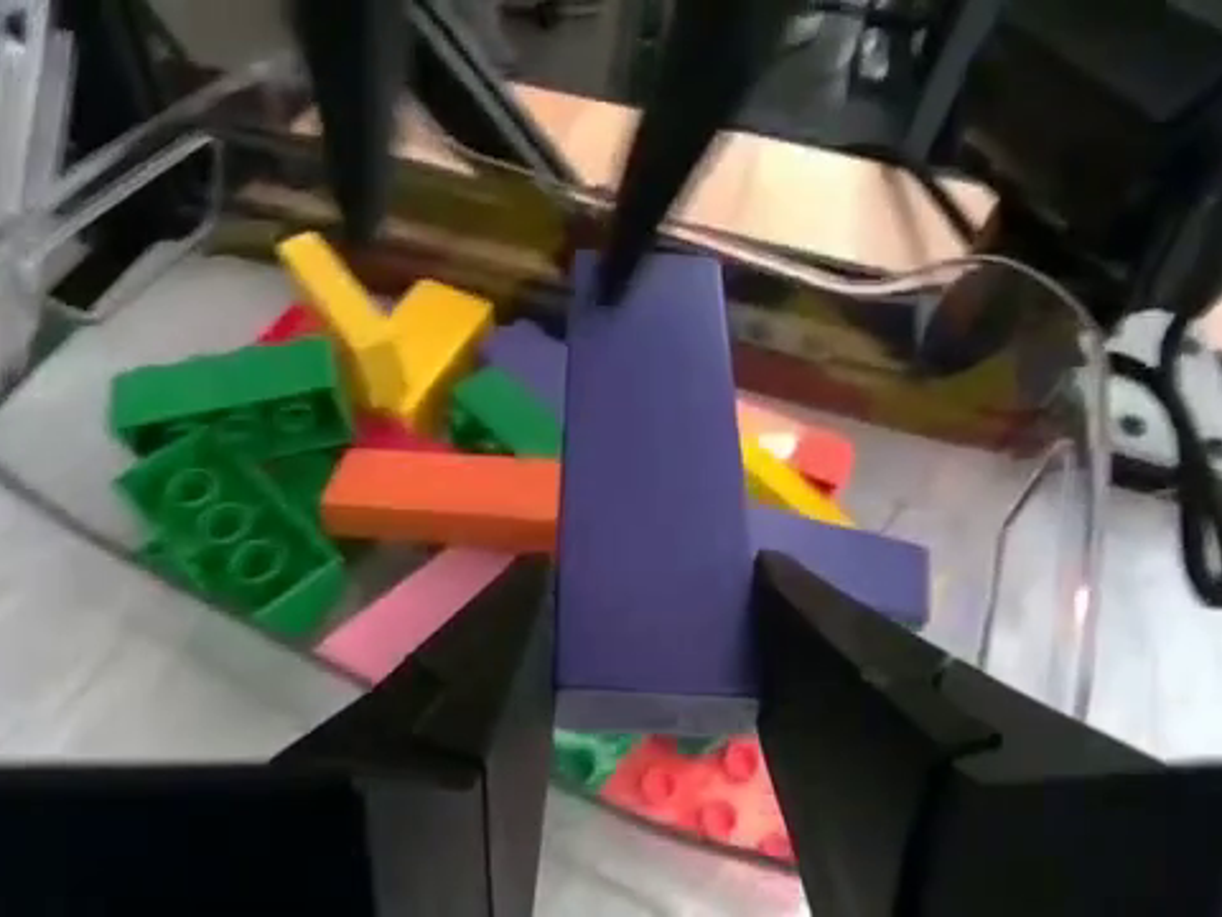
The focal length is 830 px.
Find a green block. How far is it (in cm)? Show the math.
Pixel: (258, 393)
Edge pixels: (113, 426), (337, 389)
Span in the image = √((337 − 113)² + (426 − 389)²) = 227 px
Real span ≈ 6.3 cm
Distance from the camera = focal length × real span ÷ span in the image = 830 × 6.3 ÷ 227 = 23.0 cm
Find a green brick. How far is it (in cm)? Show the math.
Pixel: (235, 543)
Edge pixels: (184, 583), (268, 480)
Span in the image = √((268 − 184)² + (583 − 480)²) = 133 px
Real span ≈ 3.6 cm
Distance from the camera = focal length × real span ÷ span in the image = 830 × 3.6 ÷ 133 = 22.5 cm
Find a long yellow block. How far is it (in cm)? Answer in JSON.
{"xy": [337, 296], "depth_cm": 26.4}
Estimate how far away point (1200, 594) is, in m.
0.276
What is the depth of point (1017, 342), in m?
0.290
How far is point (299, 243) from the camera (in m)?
0.285
